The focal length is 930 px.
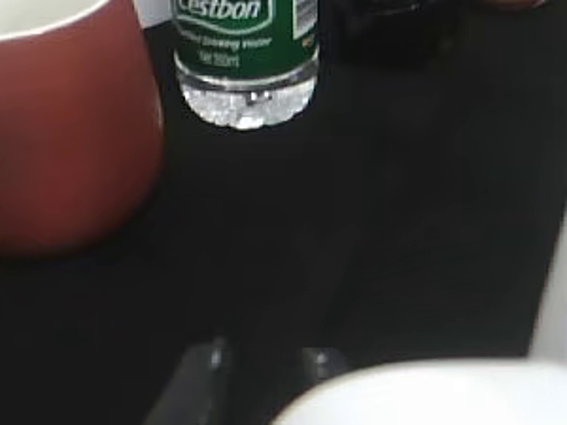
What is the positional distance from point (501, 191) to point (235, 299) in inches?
4.19

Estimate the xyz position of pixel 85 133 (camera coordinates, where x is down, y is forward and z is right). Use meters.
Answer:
(-0.025, 0.290, -0.062)

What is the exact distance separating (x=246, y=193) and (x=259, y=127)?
4.6 centimetres

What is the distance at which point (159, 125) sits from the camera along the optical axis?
32.8 centimetres

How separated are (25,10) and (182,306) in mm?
127

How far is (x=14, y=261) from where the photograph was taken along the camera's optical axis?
0.30 meters

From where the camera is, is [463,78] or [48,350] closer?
[48,350]

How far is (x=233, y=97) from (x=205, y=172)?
0.04m

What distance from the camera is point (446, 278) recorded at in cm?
29.5

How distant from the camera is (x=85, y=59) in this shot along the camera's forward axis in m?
0.28

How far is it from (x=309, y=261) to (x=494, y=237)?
6.2 cm

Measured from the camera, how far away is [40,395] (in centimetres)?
25.8

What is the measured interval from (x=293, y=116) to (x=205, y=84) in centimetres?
3.9

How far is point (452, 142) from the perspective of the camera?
358 millimetres

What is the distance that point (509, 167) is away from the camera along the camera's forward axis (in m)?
0.34

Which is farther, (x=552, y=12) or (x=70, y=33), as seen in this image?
(x=552, y=12)

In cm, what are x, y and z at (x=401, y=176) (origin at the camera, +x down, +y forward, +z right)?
(-1.3, 34.0, 4.3)

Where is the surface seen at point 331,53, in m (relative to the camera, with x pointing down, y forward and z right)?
(-0.072, 0.420, 0.022)

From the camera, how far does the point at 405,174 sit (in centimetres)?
34.1

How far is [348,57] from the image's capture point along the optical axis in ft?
1.36
